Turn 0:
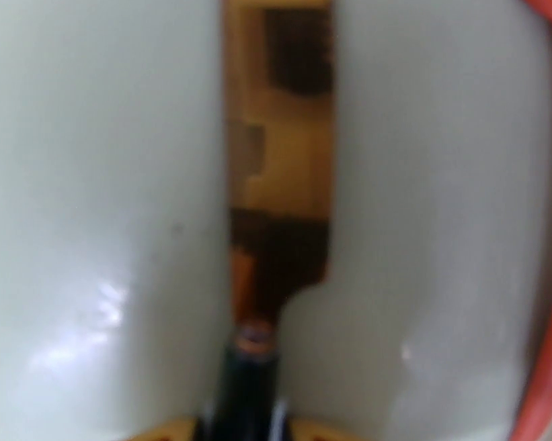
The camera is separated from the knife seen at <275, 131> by 6.4 cm.
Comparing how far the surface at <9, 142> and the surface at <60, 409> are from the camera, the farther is the surface at <60, 409>.
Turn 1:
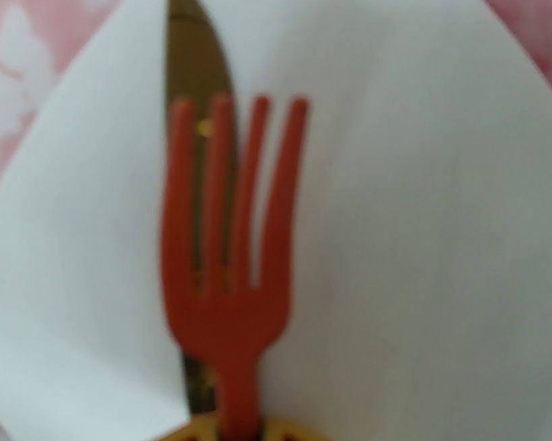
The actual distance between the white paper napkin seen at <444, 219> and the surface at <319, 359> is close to 3.8 cm.
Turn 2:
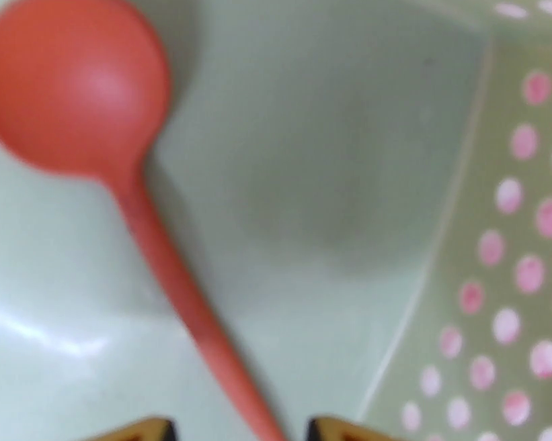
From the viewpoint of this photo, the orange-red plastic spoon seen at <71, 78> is 8.0 cm away.
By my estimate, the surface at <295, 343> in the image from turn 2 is 12.8 cm from the camera.
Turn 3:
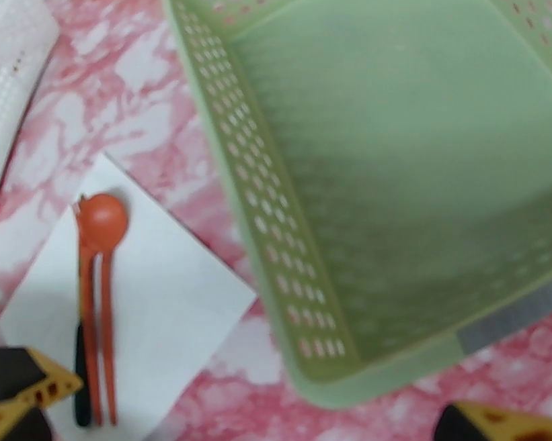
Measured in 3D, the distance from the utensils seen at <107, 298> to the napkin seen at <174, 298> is 6.0 cm.
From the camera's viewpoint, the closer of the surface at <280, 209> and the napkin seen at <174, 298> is the surface at <280, 209>.
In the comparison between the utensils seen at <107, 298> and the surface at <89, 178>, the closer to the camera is the utensils seen at <107, 298>.
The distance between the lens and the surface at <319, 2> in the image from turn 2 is 9.5 cm.
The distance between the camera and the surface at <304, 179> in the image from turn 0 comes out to 6.7 cm.
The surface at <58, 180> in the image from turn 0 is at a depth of 6.8 cm.
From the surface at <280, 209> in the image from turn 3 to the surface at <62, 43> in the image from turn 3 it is 39.8 cm.
